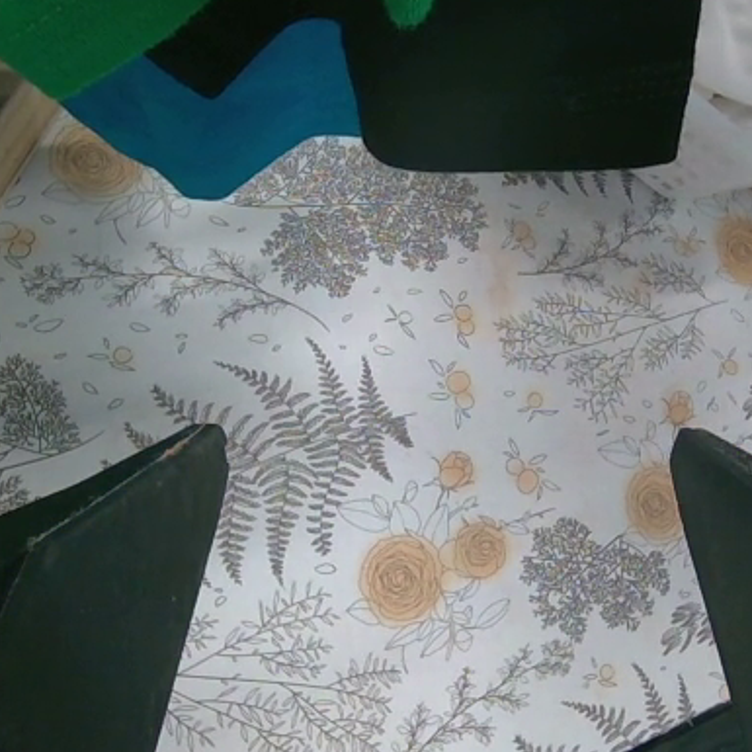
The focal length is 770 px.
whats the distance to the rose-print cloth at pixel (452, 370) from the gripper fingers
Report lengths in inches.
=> 9.4
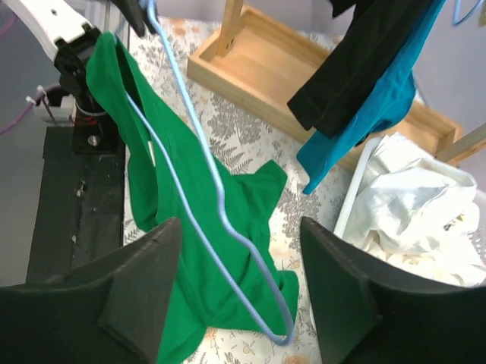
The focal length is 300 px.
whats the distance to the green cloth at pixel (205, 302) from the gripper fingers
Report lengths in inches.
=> 10.7
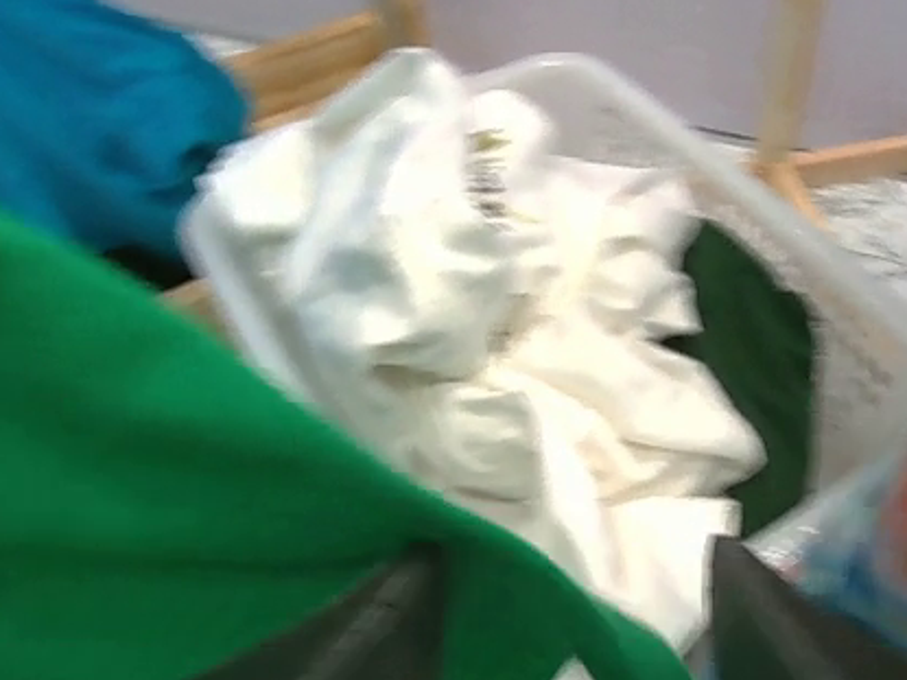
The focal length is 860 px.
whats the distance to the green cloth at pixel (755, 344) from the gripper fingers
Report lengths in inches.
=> 11.6
